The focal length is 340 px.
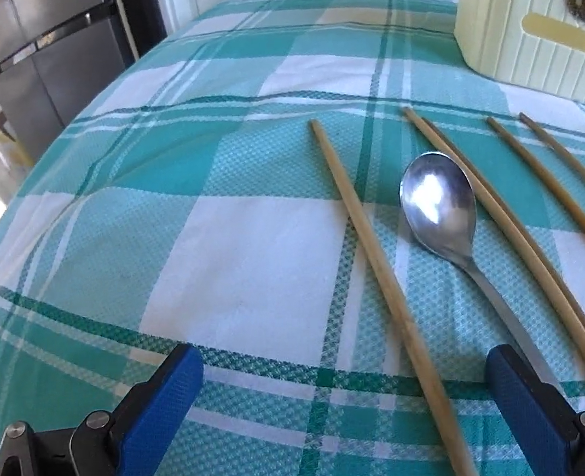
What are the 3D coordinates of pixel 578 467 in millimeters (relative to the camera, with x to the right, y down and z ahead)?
(57, 48, 38)

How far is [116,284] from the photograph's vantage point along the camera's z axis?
0.142m

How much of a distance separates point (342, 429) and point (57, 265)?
0.540 ft

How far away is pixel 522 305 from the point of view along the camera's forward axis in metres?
0.108

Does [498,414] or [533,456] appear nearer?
[533,456]

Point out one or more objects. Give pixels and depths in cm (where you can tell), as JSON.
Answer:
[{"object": "fridge", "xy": [32, 14]}, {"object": "large spoon", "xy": [438, 201], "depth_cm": 12.4}, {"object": "green-and-white checked cloth", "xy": [236, 245], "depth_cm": 14.5}]

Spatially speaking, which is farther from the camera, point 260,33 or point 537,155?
point 260,33

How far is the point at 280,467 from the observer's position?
0.293 feet

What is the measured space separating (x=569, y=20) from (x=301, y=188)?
23.6cm

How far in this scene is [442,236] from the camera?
124 millimetres

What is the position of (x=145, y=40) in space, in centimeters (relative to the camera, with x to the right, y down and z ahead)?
(-36.4, -46.2, 64.8)

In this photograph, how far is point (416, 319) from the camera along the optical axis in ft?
0.371

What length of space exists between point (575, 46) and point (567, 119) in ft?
0.213

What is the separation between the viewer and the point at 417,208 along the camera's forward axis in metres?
0.125

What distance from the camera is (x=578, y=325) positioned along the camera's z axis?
0.095 meters

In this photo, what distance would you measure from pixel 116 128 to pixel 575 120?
352 mm

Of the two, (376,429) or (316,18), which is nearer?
(376,429)

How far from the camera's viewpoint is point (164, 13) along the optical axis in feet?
1.931
